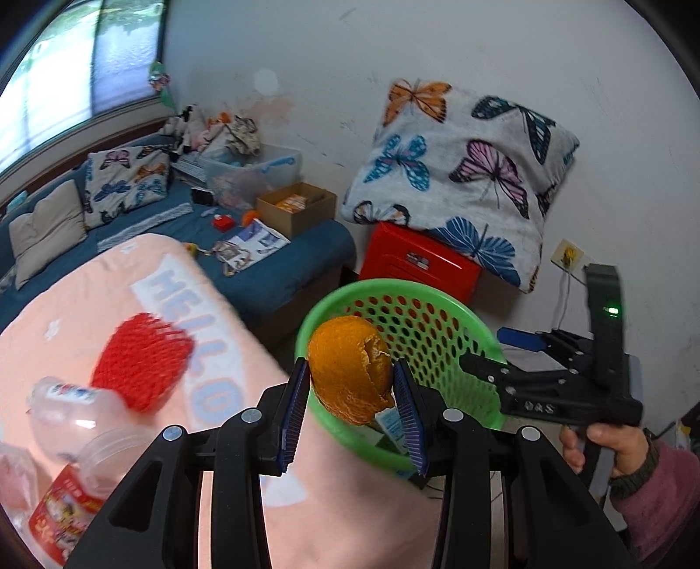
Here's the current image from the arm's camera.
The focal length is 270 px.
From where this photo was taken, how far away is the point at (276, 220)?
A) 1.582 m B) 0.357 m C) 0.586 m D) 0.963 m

D) 0.963 m

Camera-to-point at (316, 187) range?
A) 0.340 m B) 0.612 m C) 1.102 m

C) 1.102 m

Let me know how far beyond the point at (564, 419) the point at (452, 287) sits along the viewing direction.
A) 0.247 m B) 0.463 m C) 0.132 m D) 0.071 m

B) 0.463 m

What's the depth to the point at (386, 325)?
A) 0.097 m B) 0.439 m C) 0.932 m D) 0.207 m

B) 0.439 m

